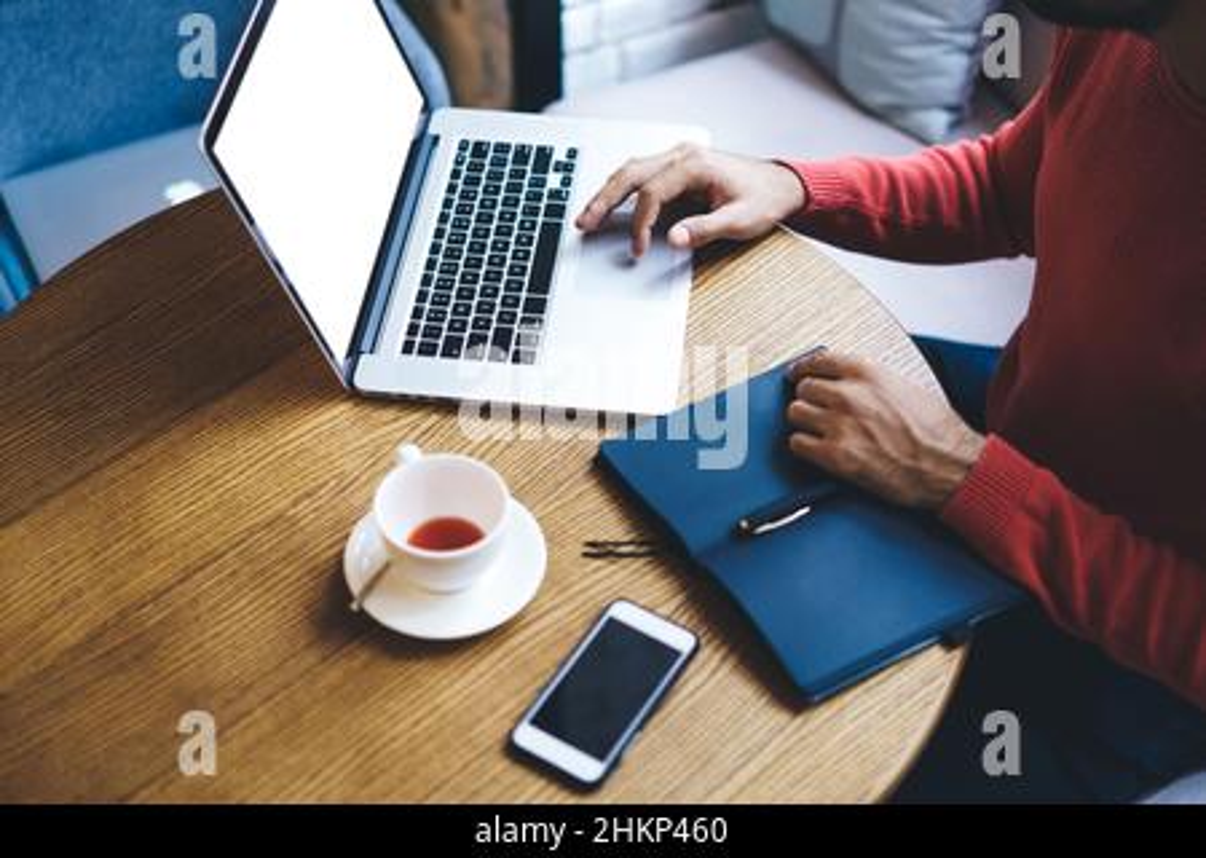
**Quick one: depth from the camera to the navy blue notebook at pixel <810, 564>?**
1.3 meters, roughly.

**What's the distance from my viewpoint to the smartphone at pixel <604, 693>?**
About 1.2 meters.

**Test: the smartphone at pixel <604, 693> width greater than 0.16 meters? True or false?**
false

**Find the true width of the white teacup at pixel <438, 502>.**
I'd put it at 0.1 meters.

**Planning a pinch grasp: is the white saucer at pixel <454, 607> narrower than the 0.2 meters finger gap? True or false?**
true

